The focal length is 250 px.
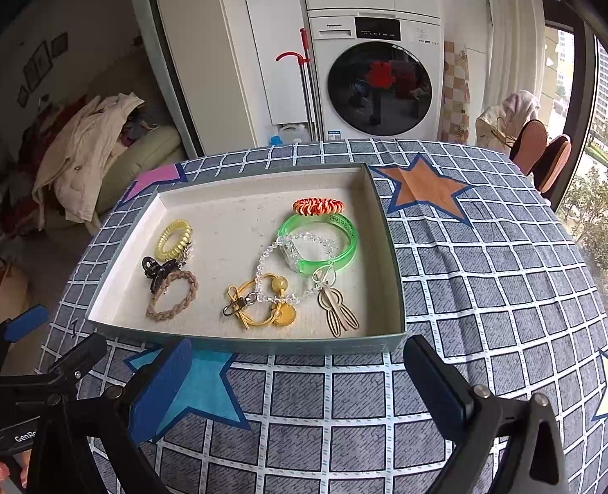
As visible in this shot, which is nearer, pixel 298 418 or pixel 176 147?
pixel 298 418

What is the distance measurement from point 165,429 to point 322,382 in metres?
0.133

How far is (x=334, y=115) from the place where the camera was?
110.5 cm

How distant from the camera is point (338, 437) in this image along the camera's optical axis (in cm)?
13.0

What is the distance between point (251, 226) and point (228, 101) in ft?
2.761

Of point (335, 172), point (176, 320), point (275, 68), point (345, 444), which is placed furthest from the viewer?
point (275, 68)

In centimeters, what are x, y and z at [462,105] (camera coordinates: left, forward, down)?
(-81.6, 95.8, -74.6)

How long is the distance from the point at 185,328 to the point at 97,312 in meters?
0.113

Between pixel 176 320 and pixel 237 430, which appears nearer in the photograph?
pixel 237 430

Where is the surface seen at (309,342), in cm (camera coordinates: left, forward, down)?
(-0.4, 14.9, 5.9)

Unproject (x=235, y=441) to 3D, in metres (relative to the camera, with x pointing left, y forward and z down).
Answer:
(0.048, 0.133, 0.135)

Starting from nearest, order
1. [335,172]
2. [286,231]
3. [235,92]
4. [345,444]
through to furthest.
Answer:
[345,444]
[286,231]
[335,172]
[235,92]

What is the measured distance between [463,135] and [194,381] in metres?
1.490

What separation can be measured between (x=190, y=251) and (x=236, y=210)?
75mm

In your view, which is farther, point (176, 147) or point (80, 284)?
point (176, 147)

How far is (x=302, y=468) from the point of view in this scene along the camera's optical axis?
0.117 m

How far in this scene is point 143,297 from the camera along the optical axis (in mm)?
227

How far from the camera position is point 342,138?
1196 mm

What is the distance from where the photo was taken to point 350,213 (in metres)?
0.275

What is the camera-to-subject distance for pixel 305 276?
222 mm

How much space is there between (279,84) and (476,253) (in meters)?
1.201

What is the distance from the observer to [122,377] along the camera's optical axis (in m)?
0.167

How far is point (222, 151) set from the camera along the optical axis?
3.439ft
